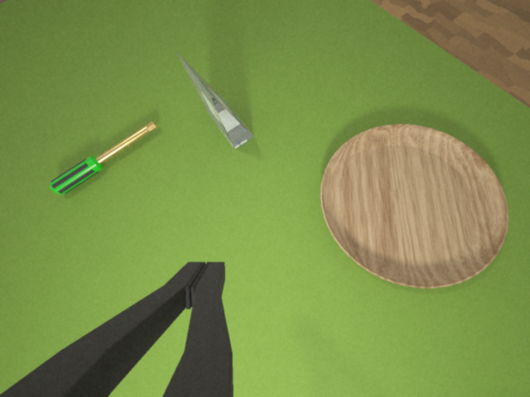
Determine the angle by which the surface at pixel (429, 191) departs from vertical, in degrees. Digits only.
90
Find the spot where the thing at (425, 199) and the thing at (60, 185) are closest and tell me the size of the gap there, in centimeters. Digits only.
21.1
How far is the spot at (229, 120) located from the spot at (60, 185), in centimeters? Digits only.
21.5
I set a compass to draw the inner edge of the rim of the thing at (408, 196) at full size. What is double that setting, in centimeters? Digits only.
15.9
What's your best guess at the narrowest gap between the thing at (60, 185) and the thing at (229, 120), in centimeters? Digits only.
6.5
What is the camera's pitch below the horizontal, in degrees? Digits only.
69
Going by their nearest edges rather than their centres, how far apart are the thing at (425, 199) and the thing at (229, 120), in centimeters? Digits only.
9.5
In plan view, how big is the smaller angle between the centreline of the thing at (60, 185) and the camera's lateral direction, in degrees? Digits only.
36
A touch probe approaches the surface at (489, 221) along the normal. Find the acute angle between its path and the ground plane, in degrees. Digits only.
65
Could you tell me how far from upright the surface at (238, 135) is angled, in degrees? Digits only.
0
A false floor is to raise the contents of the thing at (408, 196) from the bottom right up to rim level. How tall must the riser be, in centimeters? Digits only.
1.2
